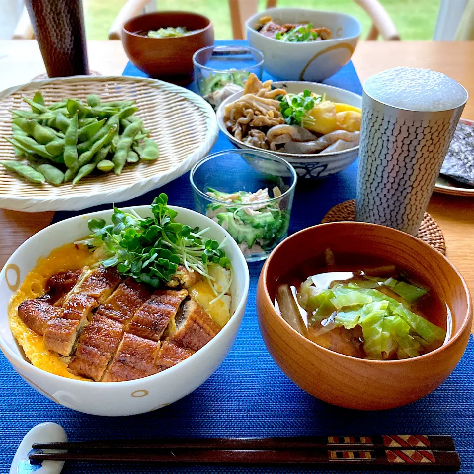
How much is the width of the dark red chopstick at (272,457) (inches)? 0.3 inches.
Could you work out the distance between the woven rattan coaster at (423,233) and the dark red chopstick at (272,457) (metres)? 0.236 metres.
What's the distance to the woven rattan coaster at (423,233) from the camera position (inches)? 21.2 inches.
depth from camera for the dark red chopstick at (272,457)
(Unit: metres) 0.402 metres.
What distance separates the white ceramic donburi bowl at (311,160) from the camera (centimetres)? 55.3 centimetres.
